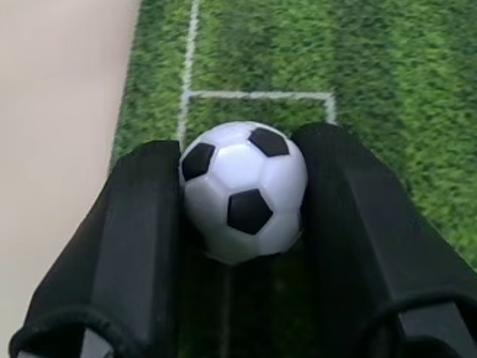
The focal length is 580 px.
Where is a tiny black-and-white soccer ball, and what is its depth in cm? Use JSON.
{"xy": [244, 192], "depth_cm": 8.0}
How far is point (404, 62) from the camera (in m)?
0.12
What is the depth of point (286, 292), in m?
0.09
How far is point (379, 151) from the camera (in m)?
0.11
